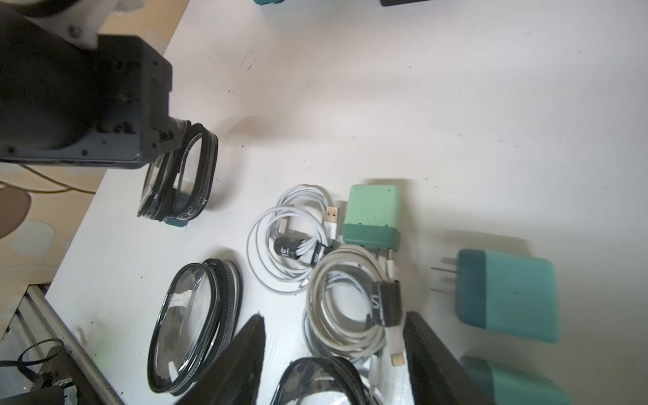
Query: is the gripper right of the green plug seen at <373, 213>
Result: No.
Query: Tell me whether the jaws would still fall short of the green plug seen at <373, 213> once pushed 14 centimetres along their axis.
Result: No.
